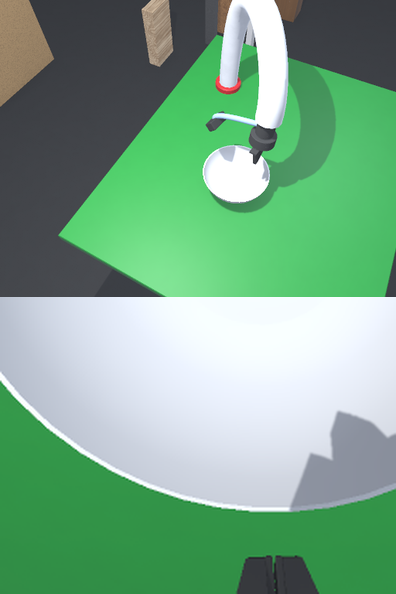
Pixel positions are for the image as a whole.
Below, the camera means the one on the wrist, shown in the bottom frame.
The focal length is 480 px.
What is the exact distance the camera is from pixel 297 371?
21.4 cm

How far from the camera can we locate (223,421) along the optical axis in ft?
0.732

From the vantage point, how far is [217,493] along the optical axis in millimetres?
211

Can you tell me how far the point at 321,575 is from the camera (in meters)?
0.351

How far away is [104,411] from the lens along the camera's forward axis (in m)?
0.212

